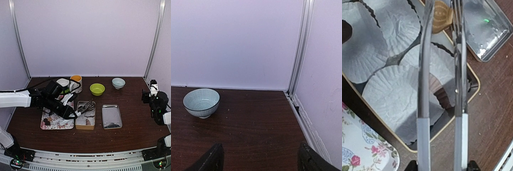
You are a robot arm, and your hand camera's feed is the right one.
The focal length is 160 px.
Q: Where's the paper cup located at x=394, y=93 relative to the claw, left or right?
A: Hmm, left.
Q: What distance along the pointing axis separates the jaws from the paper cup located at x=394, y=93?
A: I'd say 10.8 cm.
